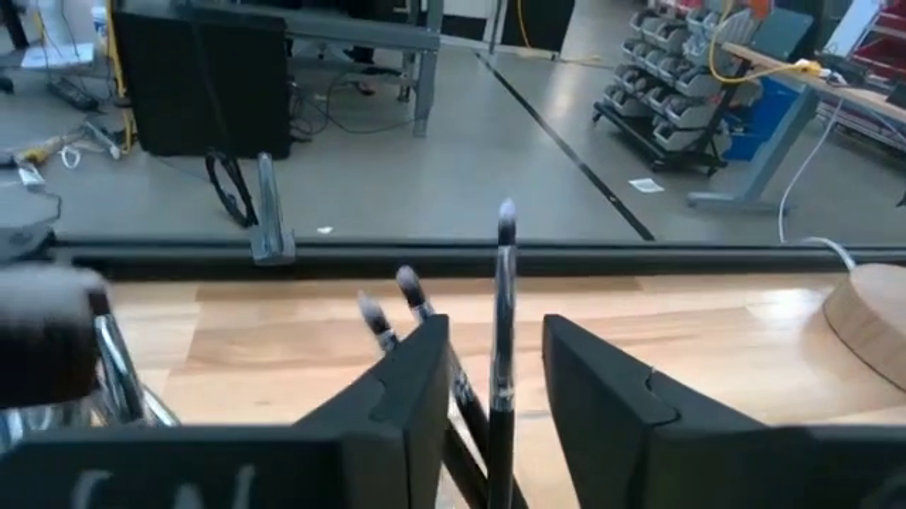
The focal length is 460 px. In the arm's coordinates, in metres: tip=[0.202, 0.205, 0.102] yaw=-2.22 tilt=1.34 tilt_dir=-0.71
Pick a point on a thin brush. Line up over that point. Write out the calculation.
Thin brush: at (467, 474)
Going straight down, the gripper lands at: (496, 346)
Error right in the image ≈ 0.002 m
Error up in the image ≈ -0.011 m
Image right, in the arm's axes = (cos(yaw), sin(yaw)) = (cos(-2.22), sin(-2.22)) = (-0.605, -0.797)
Image up, in the arm's axes = (-sin(yaw), cos(yaw)) = (0.797, -0.605)
Move = error right × image right + error up × image up = 0.002 × (-0.605, -0.797) + (-0.011) × (0.797, -0.605) = (-0.010, 0.005) m
New position = tip + move = (0.202, 0.205) + (-0.010, 0.005) = (0.192, 0.210) m
Length of the move = √((-0.010)² + 0.005²) = 0.011 m
Lined up to begin with (within 0.02 m)? 0.011 < 0.02, so yes
